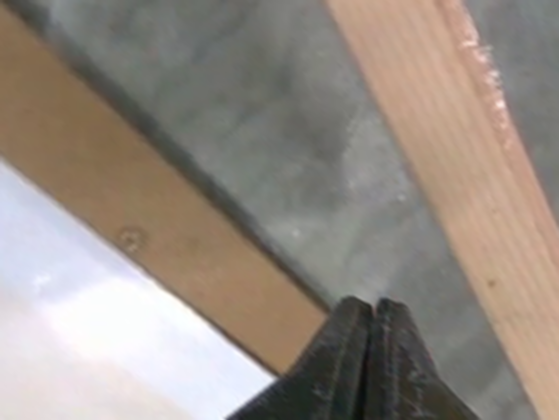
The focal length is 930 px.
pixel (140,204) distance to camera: 161 mm.
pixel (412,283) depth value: 181 mm.
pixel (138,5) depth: 150 mm.
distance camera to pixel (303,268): 176 mm.
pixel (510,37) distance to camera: 159 mm.
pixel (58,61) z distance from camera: 148 mm.
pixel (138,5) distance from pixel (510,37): 63 mm.
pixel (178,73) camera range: 156 mm.
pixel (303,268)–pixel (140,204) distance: 34 mm.
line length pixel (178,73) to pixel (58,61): 19 mm.
